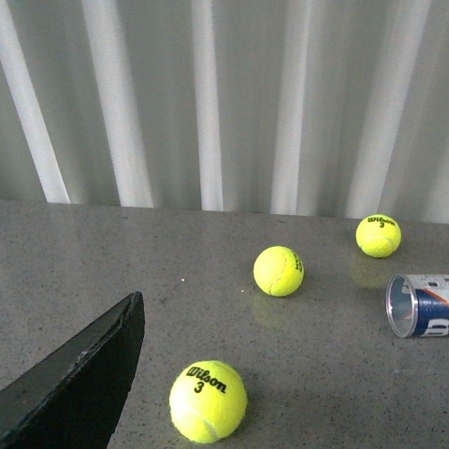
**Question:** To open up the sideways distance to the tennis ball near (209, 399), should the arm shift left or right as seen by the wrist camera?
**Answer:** right

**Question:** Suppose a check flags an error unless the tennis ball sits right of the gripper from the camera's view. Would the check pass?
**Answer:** no

